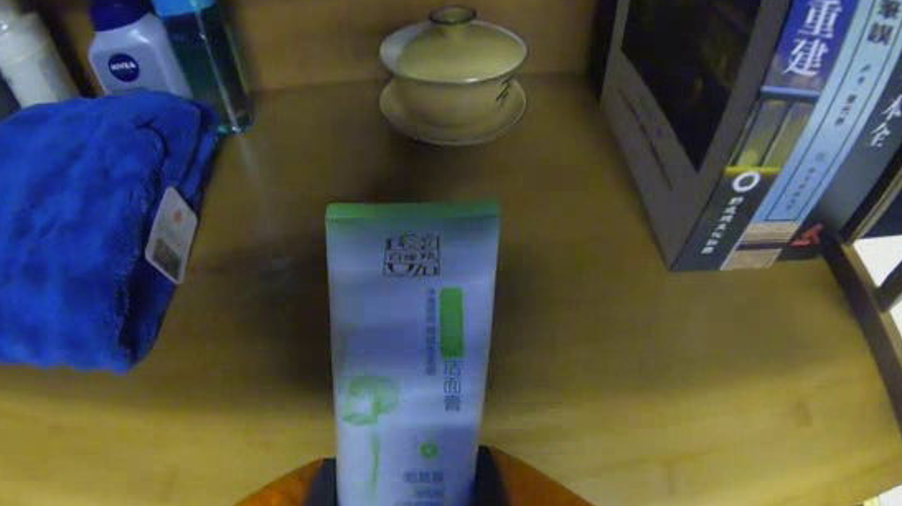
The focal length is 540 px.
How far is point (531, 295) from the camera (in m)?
0.261
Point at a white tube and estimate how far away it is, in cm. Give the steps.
Location: (394, 376)
Edges: (337, 419), (479, 419)
Apparent size = 479 - 337 = 142 px
Actual size ≈ 3.4 cm
Distance from the camera = focal length · actual size / apparent size = 540 · 3.4 / 142 = 12.9 cm
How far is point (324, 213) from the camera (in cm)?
31.1
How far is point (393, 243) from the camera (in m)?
0.127
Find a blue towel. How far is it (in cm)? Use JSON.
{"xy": [35, 285], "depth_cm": 22.0}
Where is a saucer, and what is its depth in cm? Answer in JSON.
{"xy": [452, 137], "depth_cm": 32.8}
